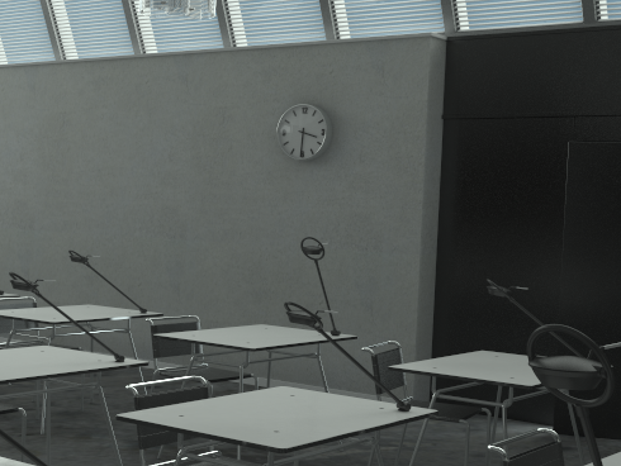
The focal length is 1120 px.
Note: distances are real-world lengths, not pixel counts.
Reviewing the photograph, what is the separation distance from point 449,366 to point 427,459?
122 cm

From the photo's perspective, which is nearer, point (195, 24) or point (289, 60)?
point (289, 60)

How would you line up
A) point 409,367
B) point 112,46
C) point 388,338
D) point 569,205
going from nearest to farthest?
point 409,367
point 569,205
point 388,338
point 112,46

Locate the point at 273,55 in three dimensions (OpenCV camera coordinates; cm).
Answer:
(-28, -131, 830)

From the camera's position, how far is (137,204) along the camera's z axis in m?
9.11

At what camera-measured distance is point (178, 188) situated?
29.0ft

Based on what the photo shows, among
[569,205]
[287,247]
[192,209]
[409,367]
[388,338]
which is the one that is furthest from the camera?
[192,209]

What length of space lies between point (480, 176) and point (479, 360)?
2.39 metres

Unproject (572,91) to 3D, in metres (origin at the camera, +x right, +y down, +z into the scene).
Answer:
(1.65, -0.89, 7.11)

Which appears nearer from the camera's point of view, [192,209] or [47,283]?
[192,209]

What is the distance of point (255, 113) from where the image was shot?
8.39m

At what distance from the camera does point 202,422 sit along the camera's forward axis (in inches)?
141

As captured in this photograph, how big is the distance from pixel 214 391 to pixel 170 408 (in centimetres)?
427

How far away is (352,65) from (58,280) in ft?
11.3

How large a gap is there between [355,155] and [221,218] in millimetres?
1309

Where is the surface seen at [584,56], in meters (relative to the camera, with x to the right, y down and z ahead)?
(1.72, -1.11, 7.07)

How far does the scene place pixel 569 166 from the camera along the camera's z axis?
6875 millimetres

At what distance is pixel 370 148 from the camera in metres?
7.77

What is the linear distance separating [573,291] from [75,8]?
515cm

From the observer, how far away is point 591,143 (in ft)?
22.4

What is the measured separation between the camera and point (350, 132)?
787 centimetres

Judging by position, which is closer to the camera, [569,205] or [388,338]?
[569,205]

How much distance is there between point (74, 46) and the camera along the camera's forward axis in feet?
32.4
